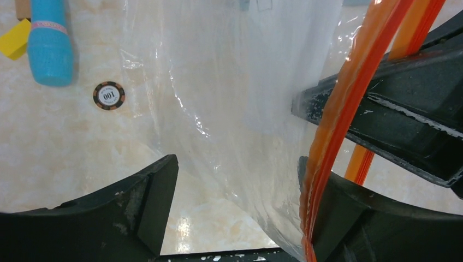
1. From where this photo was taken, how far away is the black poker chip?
31.8 centimeters.
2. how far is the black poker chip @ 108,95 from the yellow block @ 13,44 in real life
12.4 centimeters.
